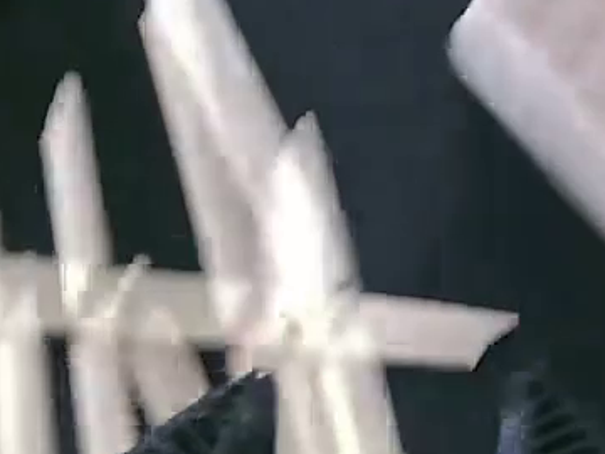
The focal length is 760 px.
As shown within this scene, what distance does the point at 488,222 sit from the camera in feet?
0.67

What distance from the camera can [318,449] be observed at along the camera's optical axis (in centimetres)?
18.7

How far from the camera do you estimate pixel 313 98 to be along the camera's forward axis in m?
0.21

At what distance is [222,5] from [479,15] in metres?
0.07

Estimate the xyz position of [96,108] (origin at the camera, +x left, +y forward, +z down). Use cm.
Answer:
(5.7, 21.9, -3.3)

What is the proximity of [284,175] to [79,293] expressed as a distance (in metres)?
0.06

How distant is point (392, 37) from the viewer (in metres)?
0.22

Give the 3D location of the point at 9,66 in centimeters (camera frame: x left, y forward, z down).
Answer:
(8.2, 22.4, -4.5)

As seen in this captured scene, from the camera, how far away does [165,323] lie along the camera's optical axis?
7.88 inches

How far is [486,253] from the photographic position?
0.20m

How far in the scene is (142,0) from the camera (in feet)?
0.75

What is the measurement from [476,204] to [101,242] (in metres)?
0.10

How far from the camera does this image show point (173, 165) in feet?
0.70

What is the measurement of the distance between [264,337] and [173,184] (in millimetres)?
50

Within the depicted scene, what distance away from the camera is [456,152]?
0.686 feet

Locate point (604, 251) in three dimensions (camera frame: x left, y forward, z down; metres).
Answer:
(-0.082, 0.203, 0.007)

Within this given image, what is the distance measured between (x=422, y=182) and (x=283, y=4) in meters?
0.07

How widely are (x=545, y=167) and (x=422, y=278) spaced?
4.8cm
